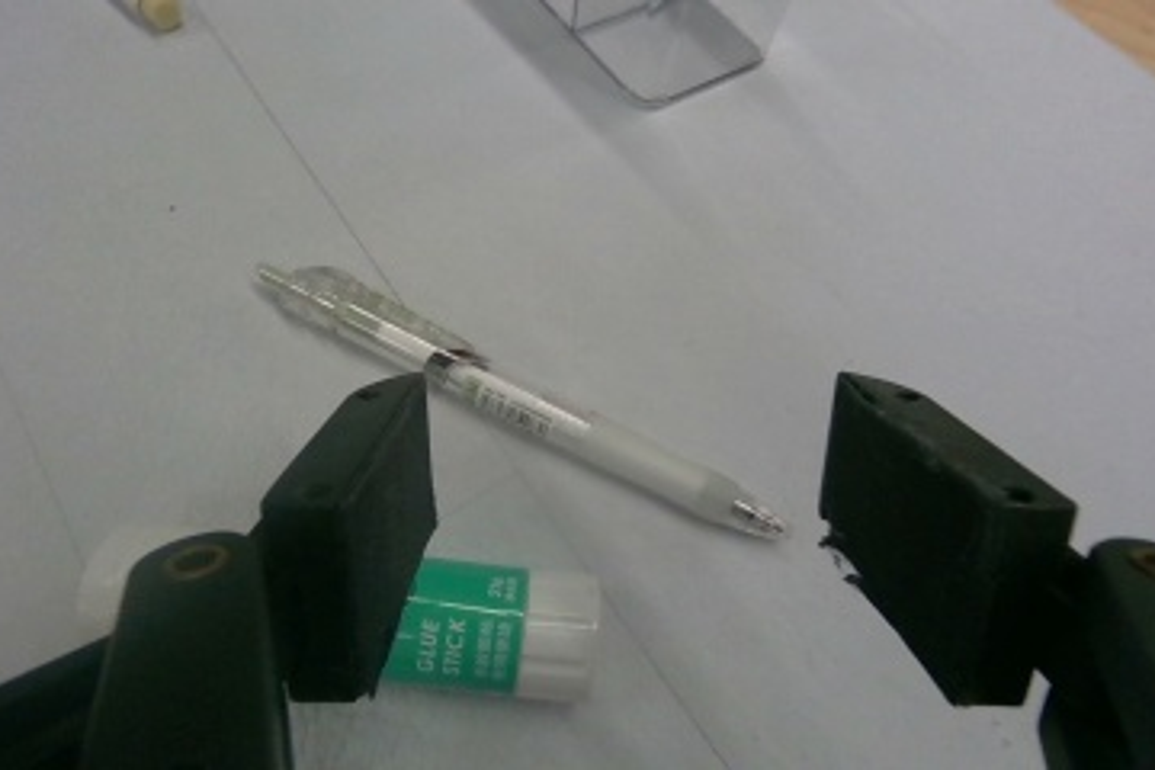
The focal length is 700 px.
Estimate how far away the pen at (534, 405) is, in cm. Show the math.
Actual size ≈ 14.8 cm
Endpoints: (266, 266), (784, 535)
Size in pixels = sqrt((784 - 266)^2 + (535 - 266)^2) = 584 px
Distance = focal length * actual size / size in pixels = 700 * 14.8 / 584 = 17.7 cm
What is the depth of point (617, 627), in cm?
15.8
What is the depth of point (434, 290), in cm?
19.3
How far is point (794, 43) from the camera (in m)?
0.258
